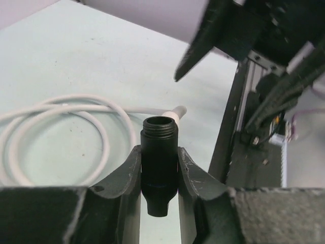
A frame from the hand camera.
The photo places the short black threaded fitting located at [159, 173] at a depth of 127 mm.
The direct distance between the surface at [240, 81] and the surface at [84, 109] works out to 478 mm.
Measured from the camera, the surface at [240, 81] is 635 mm away.
